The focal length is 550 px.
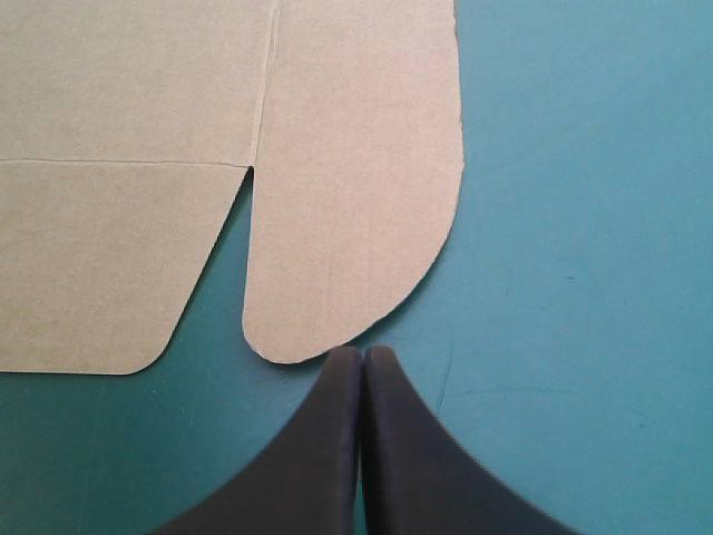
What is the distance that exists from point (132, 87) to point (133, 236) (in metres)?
0.076

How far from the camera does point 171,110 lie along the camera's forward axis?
0.247m

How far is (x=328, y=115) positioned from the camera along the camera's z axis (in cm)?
24.0

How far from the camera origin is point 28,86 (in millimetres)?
256

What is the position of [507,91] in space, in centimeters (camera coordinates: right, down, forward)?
(6.5, -6.4, 23.6)

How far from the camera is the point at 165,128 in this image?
24.3cm

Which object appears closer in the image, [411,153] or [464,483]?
[464,483]

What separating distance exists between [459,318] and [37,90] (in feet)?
0.706

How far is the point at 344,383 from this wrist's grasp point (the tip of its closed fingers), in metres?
0.025

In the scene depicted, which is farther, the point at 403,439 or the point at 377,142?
the point at 377,142

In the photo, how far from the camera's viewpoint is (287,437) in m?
0.082

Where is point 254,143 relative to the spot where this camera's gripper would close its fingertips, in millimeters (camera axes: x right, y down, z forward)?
(-45, -74, 114)

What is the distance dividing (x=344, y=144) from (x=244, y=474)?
0.584 ft

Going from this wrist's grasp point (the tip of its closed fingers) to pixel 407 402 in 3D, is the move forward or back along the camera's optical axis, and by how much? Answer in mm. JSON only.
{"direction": "back", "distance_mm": 29}

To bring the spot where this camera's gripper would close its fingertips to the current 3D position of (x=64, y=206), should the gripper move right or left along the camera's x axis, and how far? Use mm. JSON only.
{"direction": "left", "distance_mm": 122}

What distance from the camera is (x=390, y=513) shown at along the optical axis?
0.063m

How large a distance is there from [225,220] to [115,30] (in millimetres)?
120

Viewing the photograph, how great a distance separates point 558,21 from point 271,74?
13.2 centimetres

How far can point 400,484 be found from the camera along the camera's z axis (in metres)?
0.070

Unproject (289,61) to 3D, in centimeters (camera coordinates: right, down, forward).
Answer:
(-3.0, -8.2, 25.3)

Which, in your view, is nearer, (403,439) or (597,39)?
(403,439)

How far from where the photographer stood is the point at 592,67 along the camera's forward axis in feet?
0.789

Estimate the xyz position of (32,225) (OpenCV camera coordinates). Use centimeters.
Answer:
(-13.2, -0.6, 22.7)

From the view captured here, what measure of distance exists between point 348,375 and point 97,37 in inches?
9.34

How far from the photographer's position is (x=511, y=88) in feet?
0.778
